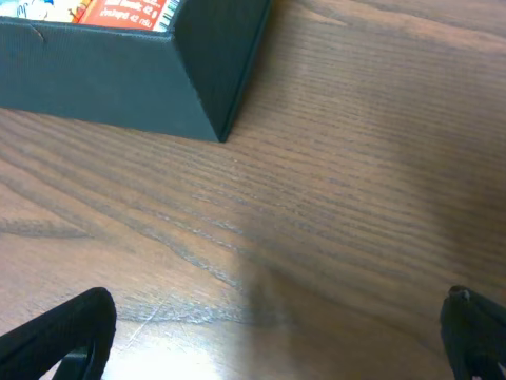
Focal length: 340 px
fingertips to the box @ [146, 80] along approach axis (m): 0.088
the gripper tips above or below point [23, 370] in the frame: above
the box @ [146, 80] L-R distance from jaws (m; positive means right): -0.058
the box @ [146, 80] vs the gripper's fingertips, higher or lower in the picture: higher
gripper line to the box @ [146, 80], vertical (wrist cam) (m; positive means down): -0.052
